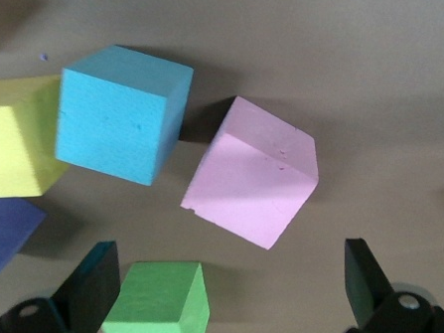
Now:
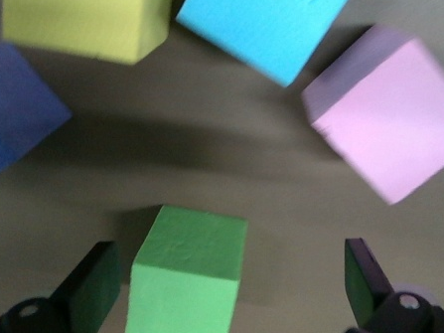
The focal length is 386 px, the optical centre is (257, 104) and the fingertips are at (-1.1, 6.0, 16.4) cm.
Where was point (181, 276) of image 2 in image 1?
[139, 325]
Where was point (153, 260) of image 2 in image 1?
[119, 316]
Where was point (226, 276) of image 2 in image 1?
[173, 320]
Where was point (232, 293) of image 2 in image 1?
[178, 331]
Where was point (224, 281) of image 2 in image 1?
[171, 324]
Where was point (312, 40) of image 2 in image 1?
[152, 151]
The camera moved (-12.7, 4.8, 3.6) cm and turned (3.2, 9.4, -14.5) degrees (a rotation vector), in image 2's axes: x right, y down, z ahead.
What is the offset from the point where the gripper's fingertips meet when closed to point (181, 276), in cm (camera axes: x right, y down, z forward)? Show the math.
In image 1: (139, 325)
Lens distortion: small
With the camera's turn undone = (139, 325) rotated by (-3.2, -9.4, 14.5) degrees = (-2, 324)
Disparity in x = -2 - 181 = -183 px
Pixels from centre = -2 - 257 = -259 px
Depth = (focal length · move right - pixels from centre · move ahead) / disparity = (386 · (-12.7) - (-259) · 3.6) / (-183) = (-4902.2 - (-932.4)) / (-183) = -3969.8 / (-183) = 21.7 cm
Right of the camera = (x - centre x) · depth / focal length = (181 - 257) · 21.7 / 386 = -4.3 cm
Down from the camera = (y - centre y) · depth / focal length = (276 - 104) · 21.7 / 386 = 9.7 cm
From the fingertips = (right, down, depth) - fingertips = (-4.3, 9.7, 21.7) - (-1.1, 6.0, 16.4) = (-3.2, 3.7, 5.3) cm
Between the fingers? no
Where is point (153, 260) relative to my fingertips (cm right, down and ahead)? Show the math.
In image 1: (119, 316)
Lens distortion: small
With the camera's turn undone = (119, 316) rotated by (-3.2, -9.4, 14.5) degrees = (-23, 310)
Disparity in x = -23 - 153 = -176 px
Pixels from centre = -23 - 257 = -280 px
Depth = (focal length · move right - pixels from centre · move ahead) / disparity = (386 · (-12.7) - (-280) · 3.6) / (-176) = (-4902.2 - (-1008)) / (-176) = -3894.2 / (-176) = 22.1 cm
Right of the camera ≈ -6.0 cm
Down from the camera ≈ 9.1 cm
From the fingertips = (right, down, depth) - fingertips = (-6.0, 9.1, 22.1) - (-1.1, 6.0, 16.4) = (-4.9, 3.1, 5.7) cm
Between the fingers? no
